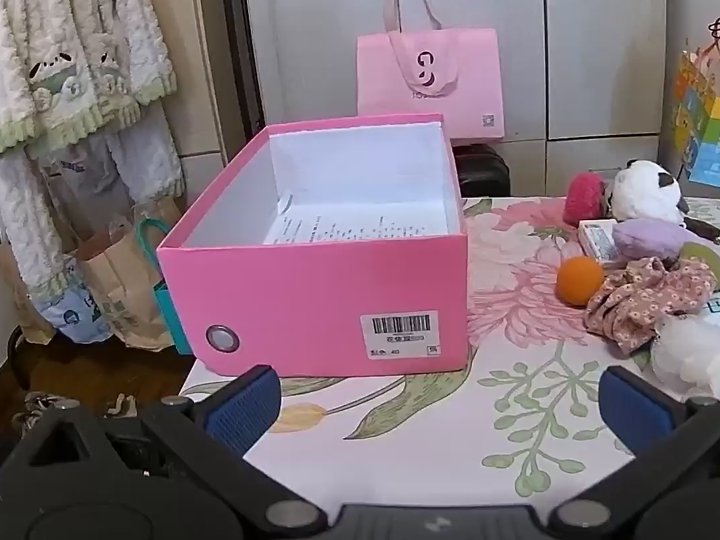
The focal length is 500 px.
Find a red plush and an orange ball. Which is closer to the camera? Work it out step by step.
Red plush: at (585, 193), depth ~ 49.8 cm
Orange ball: at (581, 277), depth ~ 38.9 cm
Comparison: 38.9 < 49.8
Closer to the camera: orange ball
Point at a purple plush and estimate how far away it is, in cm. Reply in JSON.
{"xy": [637, 238], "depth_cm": 38.9}
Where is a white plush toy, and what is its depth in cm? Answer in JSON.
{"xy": [645, 190], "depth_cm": 45.6}
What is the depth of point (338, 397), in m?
0.328
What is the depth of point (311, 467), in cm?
27.4
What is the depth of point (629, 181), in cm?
46.7
